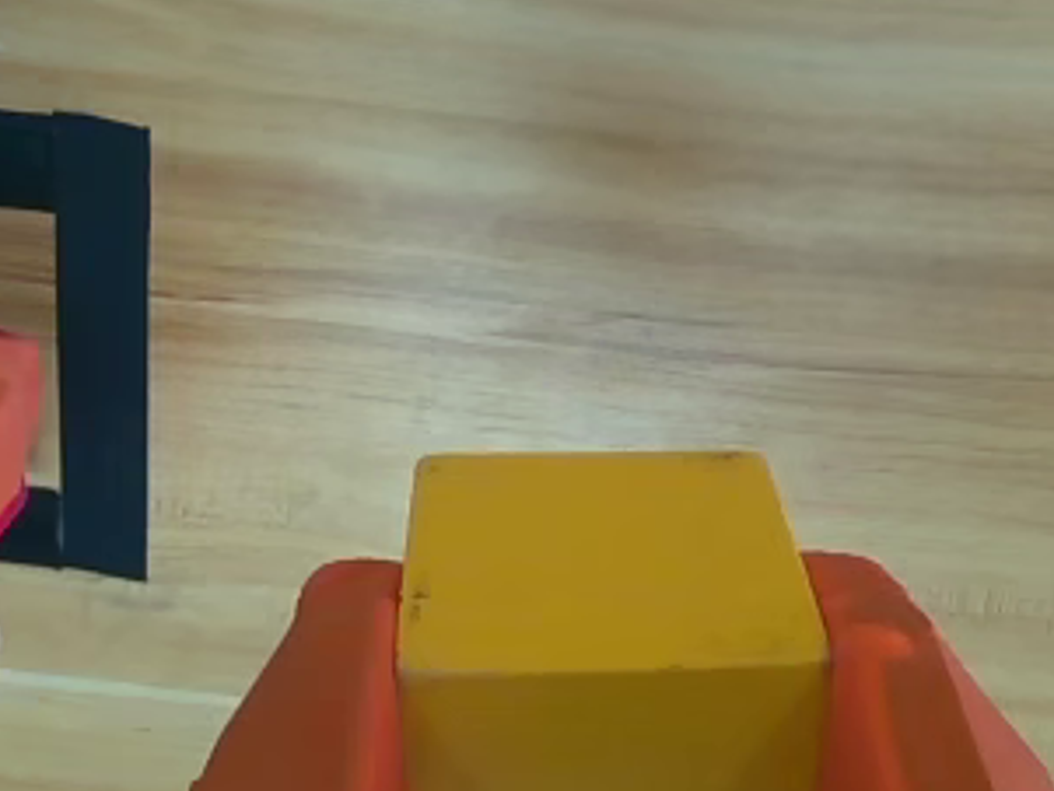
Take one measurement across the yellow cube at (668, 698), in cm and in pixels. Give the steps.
Actual size ≈ 3.9 cm
Opposite edges: (404, 702), (824, 697)
Apparent size = √((824 - 404)² + (702 - 697)²) = 420 px
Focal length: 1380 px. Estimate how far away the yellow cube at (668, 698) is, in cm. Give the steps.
Depth = focal length × actual size / apparent size = 1380 × 3.9 / 420 = 12.8 cm
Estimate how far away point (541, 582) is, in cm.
13.5
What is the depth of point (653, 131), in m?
0.274
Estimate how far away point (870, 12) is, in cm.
26.4
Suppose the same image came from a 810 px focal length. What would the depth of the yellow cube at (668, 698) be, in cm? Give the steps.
Depth = focal length × actual size / apparent size = 810 × 3.9 / 420 = 7.5 cm
